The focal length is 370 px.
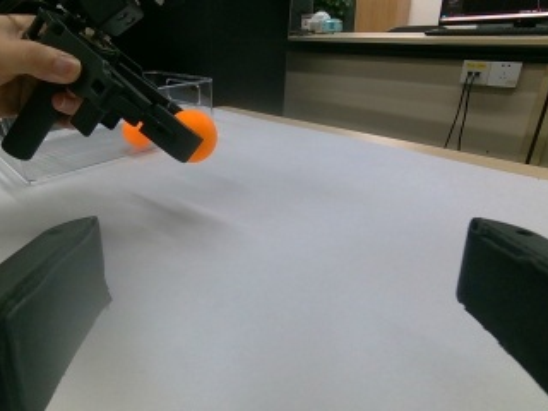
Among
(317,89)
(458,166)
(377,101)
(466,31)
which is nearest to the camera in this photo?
(458,166)

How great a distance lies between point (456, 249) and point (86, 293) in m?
0.26

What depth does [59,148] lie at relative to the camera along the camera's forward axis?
1.226ft

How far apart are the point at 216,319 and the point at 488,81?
147.3 cm

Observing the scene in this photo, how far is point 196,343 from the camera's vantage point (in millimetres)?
189

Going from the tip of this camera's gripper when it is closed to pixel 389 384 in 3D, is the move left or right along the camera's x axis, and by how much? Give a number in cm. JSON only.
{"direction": "right", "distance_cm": 5.1}

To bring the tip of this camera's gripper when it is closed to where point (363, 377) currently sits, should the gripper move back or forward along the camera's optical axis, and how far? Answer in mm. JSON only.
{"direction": "forward", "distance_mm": 61}

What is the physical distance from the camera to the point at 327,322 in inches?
8.04

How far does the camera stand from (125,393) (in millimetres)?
162

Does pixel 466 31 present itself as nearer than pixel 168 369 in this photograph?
No

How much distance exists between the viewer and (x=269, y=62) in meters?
1.22

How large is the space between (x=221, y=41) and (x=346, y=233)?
907 millimetres

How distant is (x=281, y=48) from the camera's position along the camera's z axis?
127.1 centimetres

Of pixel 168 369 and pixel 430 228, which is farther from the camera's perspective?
pixel 430 228

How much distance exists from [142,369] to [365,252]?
0.16m

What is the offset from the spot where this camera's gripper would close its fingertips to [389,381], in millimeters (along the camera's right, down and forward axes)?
(52, 73, 60)

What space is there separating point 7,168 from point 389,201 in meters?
0.42

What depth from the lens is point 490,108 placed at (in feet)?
4.62

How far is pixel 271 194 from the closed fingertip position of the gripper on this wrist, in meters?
0.24

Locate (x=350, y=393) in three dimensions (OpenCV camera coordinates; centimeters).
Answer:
(3.3, 8.2, 16.6)

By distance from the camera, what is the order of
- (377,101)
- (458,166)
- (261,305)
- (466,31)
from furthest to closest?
(377,101), (466,31), (458,166), (261,305)

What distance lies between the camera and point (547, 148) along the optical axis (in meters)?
1.34

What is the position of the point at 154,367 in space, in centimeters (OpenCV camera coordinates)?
(-5.7, 7.8, 17.5)

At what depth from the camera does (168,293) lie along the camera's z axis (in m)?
0.22

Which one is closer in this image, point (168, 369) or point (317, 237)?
point (168, 369)

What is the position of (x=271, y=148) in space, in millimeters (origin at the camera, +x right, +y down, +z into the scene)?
(-4, -73, 474)

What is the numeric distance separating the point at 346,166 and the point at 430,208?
0.11 m
